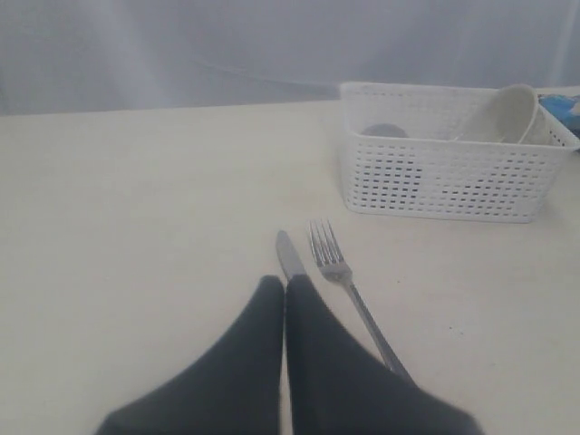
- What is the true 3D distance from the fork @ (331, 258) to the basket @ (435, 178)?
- about 5.0 in
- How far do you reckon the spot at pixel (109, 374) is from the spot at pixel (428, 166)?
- about 12.3 in
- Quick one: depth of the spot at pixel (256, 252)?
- about 16.0 in
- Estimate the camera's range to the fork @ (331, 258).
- about 15.8 in
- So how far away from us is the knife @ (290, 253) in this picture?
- about 15.8 in
